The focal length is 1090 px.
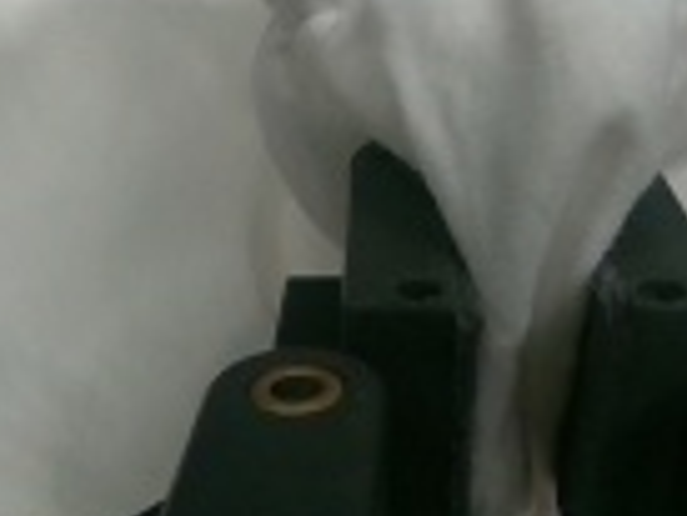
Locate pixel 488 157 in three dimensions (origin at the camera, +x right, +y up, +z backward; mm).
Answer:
(12, 8, -90)

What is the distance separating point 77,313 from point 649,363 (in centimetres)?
20.6

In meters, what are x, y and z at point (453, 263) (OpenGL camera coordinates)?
(0.009, 0.000, -0.087)

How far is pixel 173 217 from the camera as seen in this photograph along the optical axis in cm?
28.1

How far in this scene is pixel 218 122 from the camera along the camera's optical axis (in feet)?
0.98

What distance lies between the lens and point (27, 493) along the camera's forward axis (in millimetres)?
241

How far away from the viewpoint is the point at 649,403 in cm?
7.9

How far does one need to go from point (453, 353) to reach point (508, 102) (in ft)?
0.07

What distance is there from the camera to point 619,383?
3.11 inches

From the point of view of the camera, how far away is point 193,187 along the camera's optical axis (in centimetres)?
28.7

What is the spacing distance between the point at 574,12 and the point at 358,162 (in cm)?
2.6

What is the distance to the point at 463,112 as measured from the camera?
0.09 meters

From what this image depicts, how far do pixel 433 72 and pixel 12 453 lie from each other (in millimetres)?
183

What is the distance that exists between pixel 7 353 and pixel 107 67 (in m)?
0.10

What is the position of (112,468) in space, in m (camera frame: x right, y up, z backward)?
(-0.050, -0.046, -0.243)

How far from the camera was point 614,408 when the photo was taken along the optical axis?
80 millimetres

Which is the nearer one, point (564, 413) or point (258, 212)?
point (564, 413)

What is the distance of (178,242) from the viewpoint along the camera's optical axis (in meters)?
0.28

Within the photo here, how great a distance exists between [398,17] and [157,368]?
6.90 inches
